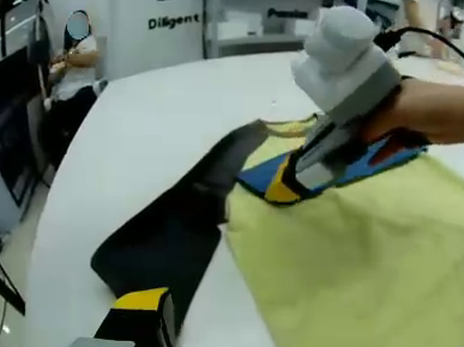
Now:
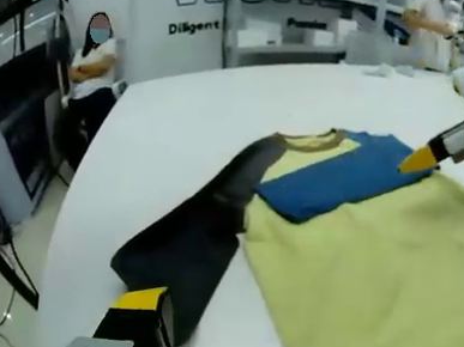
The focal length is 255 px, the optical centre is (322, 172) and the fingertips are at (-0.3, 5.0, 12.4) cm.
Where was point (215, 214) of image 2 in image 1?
[195, 205]
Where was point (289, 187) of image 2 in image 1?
[272, 173]
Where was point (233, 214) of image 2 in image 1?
[214, 204]
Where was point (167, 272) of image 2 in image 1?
[149, 267]
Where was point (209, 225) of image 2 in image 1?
[189, 216]
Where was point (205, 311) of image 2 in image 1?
[190, 306]
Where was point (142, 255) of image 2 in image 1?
[123, 250]
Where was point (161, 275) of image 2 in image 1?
[144, 271]
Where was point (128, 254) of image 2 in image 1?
[110, 250]
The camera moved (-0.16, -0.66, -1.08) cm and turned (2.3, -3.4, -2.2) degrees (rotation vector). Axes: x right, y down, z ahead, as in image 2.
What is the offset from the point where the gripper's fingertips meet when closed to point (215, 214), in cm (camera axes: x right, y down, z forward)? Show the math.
Match in image 1: (195, 205)
Lens distortion: too large to triangulate
Depth by eye ≈ 26.8 cm
Right of the camera ≈ -12.1 cm
Down from the camera ≈ 4.8 cm
From the fingertips = (right, down, depth) − fingertips = (-12.1, 4.8, 26.8) − (-0.3, 5.0, 12.4) = (-11.8, -0.2, 14.4) cm
Between the fingers? no
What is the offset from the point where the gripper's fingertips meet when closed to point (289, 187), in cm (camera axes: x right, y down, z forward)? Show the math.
Match in image 1: (272, 173)
Lens distortion: small
With the camera's turn undone = (272, 173) rotated by (-2.3, 3.4, 2.2) degrees = (287, 182)
Parallax in y = 182 − 187 = -5 px, too small to triangulate
Depth by eye ≈ 34.2 cm
Right of the camera = (x − centre x) × depth ÷ focal length = (289 − 322) × 34.2 ÷ 255 = -4.4 cm
Down from the camera = (y − centre y) × depth ÷ focal length = (187 − 172) × 34.2 ÷ 255 = 2.0 cm
From the fingertips = (right, down, depth) − fingertips = (-4.4, 2.0, 34.2) − (-0.3, 5.0, 12.4) = (-4.1, -3.0, 21.8) cm
Between the fingers? no
